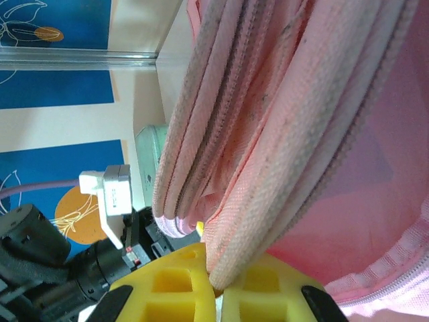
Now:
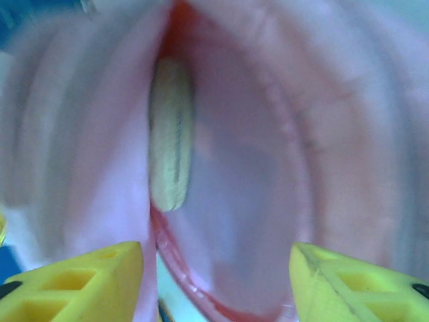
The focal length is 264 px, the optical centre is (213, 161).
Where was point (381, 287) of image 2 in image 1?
on the gripper
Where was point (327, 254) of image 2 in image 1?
on the gripper
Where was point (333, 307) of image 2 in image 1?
on the gripper
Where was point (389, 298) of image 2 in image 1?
on the gripper
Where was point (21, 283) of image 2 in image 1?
on the gripper
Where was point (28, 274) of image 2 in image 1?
on the gripper
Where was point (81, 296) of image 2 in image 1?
on the gripper
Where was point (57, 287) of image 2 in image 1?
on the gripper
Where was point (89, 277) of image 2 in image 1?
on the gripper
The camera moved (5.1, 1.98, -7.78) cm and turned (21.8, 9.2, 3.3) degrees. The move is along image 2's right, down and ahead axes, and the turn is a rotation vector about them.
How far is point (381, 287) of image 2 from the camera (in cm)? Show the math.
In image 1: it moves with the camera, so can't triangulate
Depth by eye ≈ 6.7 cm
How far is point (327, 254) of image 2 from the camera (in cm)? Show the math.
In image 1: it moves with the camera, so can't triangulate
Depth by eye ≈ 8.1 cm
